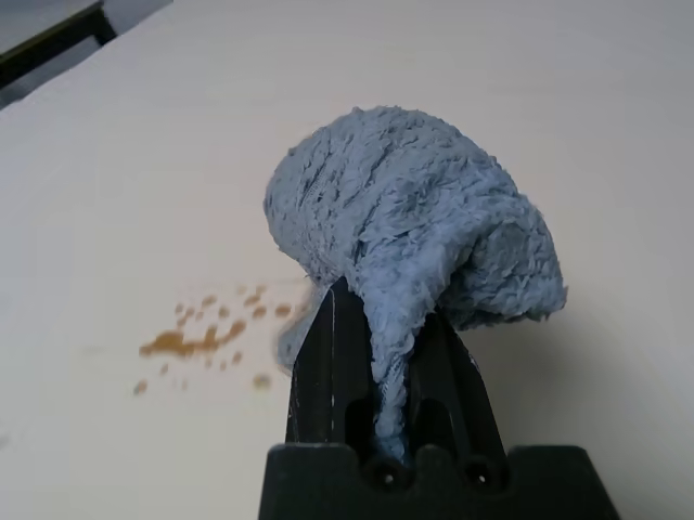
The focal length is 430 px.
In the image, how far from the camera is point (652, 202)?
25.5 cm

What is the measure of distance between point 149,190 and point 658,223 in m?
0.443

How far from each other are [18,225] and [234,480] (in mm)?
437

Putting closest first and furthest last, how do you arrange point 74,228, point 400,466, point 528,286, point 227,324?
point 400,466
point 528,286
point 227,324
point 74,228

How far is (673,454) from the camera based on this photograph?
0.547ft

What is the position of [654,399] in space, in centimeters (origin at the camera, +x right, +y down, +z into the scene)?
(13.5, 6.0, 18.2)

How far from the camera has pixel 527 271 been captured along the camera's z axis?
0.107m

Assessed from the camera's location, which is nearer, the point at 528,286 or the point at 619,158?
the point at 528,286

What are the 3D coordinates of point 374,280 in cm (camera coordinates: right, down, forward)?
(0.8, 0.5, 10.0)

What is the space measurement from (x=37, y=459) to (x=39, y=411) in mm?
38

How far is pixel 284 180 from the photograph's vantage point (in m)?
0.141

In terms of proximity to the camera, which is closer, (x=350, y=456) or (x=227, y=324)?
(x=350, y=456)

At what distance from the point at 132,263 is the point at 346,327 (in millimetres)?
325

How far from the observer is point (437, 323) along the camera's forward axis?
3.90 inches

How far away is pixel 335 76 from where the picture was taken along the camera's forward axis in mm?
518

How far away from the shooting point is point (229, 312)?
0.293 metres

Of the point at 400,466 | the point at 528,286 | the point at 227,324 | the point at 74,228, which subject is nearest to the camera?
the point at 400,466

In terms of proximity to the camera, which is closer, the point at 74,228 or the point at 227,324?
the point at 227,324

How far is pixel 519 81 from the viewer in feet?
1.284

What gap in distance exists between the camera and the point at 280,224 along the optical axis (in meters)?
0.144

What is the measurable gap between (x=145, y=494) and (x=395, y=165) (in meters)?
0.214

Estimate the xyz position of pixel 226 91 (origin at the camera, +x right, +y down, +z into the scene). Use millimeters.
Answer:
(-158, -232, 586)

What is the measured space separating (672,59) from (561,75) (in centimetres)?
8.2
